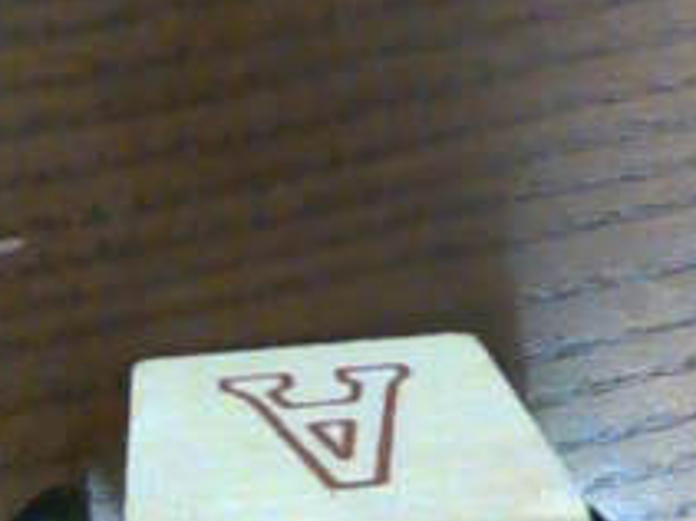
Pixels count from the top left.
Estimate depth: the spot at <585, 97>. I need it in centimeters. 9.4
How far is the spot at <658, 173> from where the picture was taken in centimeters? 9.8
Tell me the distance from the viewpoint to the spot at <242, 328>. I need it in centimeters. 9.6
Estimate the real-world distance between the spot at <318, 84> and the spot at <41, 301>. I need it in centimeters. 3.0
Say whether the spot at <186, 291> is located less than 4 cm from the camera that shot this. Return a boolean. false
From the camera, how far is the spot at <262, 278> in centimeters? 9.5
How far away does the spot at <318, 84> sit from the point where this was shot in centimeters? 9.0
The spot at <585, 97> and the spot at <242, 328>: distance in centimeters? 3.6
